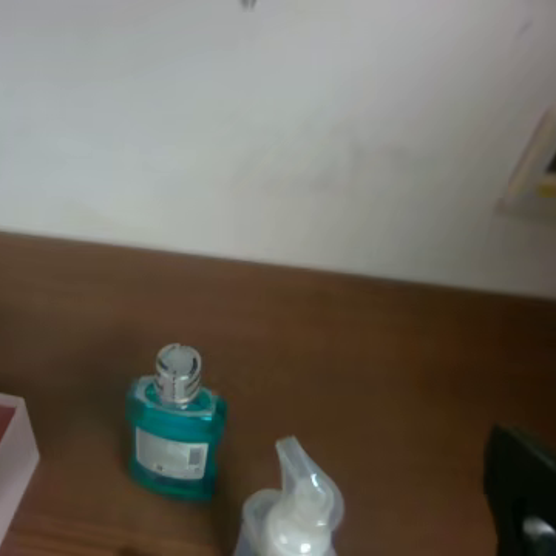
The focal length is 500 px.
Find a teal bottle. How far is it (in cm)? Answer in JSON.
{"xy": [175, 411], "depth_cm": 36.0}
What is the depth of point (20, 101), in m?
0.591
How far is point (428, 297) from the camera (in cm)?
69.4
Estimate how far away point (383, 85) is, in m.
0.543
